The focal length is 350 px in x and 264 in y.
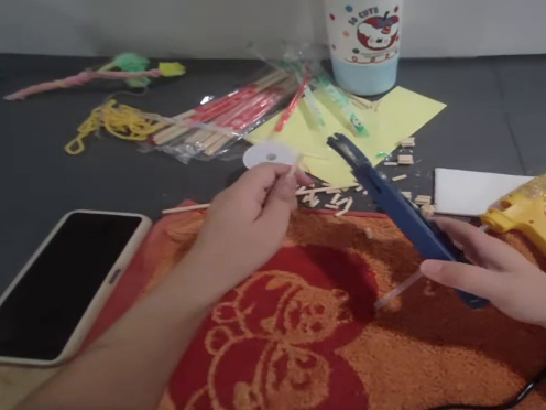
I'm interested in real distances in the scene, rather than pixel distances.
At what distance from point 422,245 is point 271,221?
107 millimetres

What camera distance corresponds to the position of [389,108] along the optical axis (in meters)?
0.414

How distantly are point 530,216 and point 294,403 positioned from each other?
0.929ft

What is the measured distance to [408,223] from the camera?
0.222 m

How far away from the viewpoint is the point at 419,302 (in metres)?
0.272

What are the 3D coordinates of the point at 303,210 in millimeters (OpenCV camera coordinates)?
(32, 8, 359)

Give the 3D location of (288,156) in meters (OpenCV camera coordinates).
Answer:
(0.018, -0.062, 0.352)

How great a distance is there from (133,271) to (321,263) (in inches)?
6.68

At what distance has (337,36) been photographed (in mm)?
364

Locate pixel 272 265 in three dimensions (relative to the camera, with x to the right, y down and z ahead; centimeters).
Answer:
(0.2, 7.4, 33.4)

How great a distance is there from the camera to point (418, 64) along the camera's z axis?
462 millimetres

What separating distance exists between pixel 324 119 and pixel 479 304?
1.032ft

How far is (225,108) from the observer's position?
457 millimetres

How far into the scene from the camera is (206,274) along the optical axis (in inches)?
9.86

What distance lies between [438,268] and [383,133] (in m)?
0.254

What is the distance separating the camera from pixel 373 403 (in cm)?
24.5

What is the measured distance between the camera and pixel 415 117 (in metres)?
0.397
